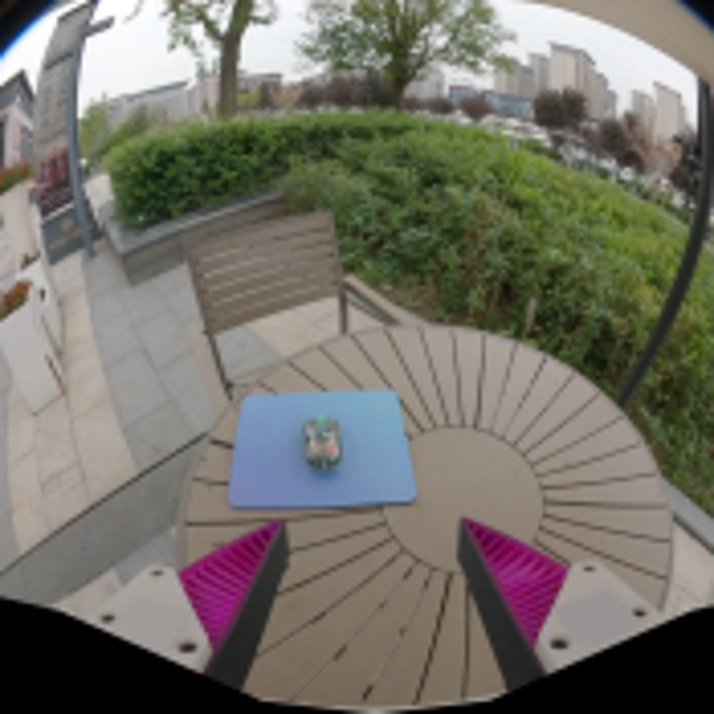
(1) How far does the spot at pixel column 463, row 95 lie from the point of view of this shot? Answer in m.
Solution: 5.27
(2) Roughly how far is the spot at pixel column 463, row 95 from the spot at pixel column 238, row 503 in the actual scene? Answer in m.
Solution: 7.51
(3) Estimate the camera's range to the spot at pixel column 328, row 646. Answer in m.
Solution: 0.30
(4) Do you think the spot at pixel column 128, row 377 or the spot at pixel column 189, row 291 is closer to the camera?
Solution: spot at pixel column 128, row 377
